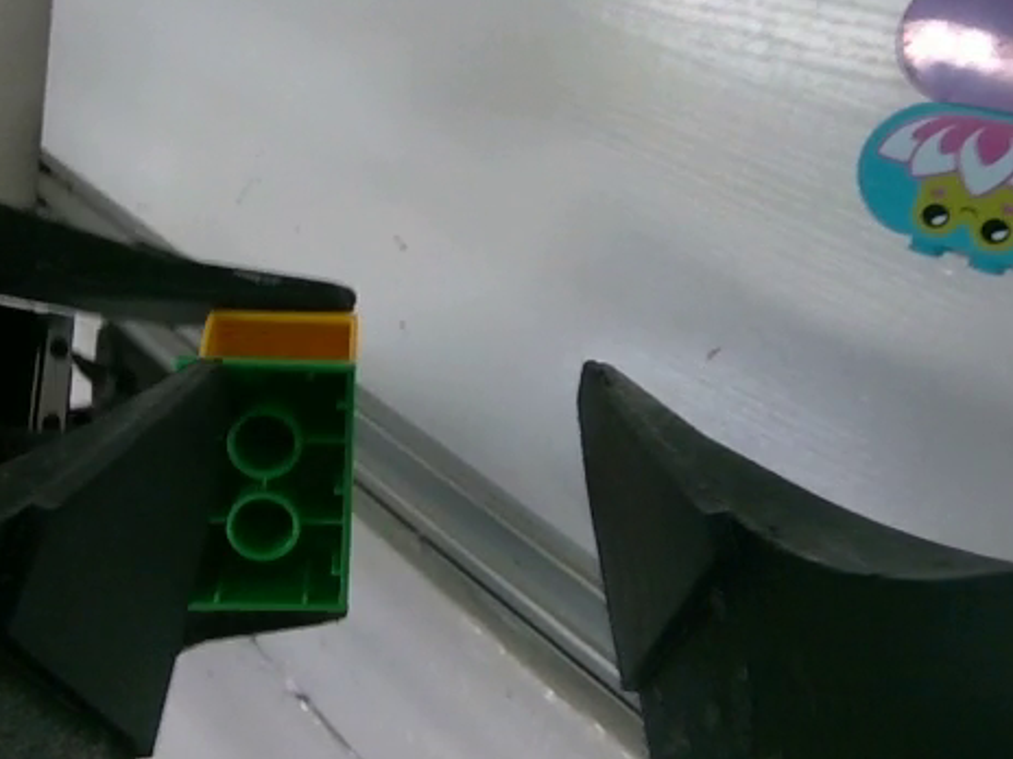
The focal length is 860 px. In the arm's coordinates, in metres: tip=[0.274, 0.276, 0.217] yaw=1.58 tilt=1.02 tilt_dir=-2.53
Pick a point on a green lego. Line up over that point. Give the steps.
Green lego: at (273, 485)
Where the gripper would land: (811, 285)
Gap right in the image ≈ -0.020 m
Gap up in the image ≈ -0.020 m
Image right, in the arm's axes = (cos(yaw), sin(yaw)) = (cos(1.58), sin(1.58)) = (-0.009, 1.000)
Image up, in the arm's axes = (-sin(yaw), cos(yaw)) = (-1.000, -0.009)
Move = gap right · image right + gap up · image up = -0.020 · (-0.009, 1.000) + (-0.020) · (-1.000, -0.009) = (0.020, -0.020) m
Target = tip + move = (0.274, 0.276) + (0.020, -0.020) = (0.294, 0.256) m
Distance to move = √(0.020² + (-0.020)²) = 0.028 m
Lined up to begin with (within 0.02 m)? 0.028 ≥ 0.02, so no
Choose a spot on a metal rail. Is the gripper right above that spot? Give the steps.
Metal rail: at (522, 548)
Where the gripper would land: (811, 285)
Gap right in the image ≈ -0.127 m
Gap up in the image ≈ -0.133 m
Image right, in the arm's axes = (cos(yaw), sin(yaw)) = (cos(1.58), sin(1.58)) = (-0.009, 1.000)
Image up, in the arm's axes = (-sin(yaw), cos(yaw)) = (-1.000, -0.009)
Move = gap right · image right + gap up · image up = -0.127 · (-0.009, 1.000) + (-0.133) · (-1.000, -0.009) = (0.134, -0.126) m
Target = tip + move = (0.274, 0.276) + (0.134, -0.126) = (0.408, 0.150) m
Distance to move = √(0.134² + (-0.126)²) = 0.184 m
Lined up (within 0.02 m)? 0.184 ≥ 0.02, so no
